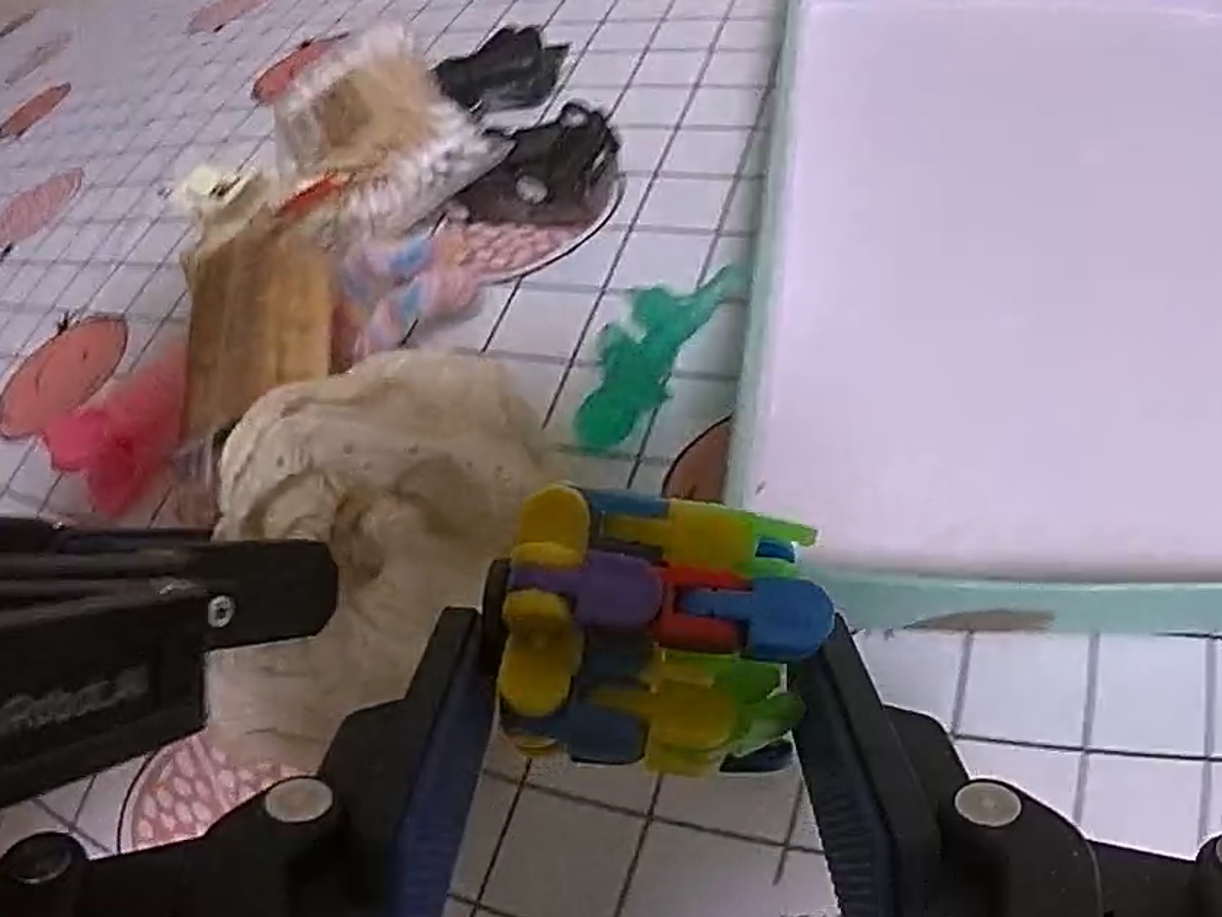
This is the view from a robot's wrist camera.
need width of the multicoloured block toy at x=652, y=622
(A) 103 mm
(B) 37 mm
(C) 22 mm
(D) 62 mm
B
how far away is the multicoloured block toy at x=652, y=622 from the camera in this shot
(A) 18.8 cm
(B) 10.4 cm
B
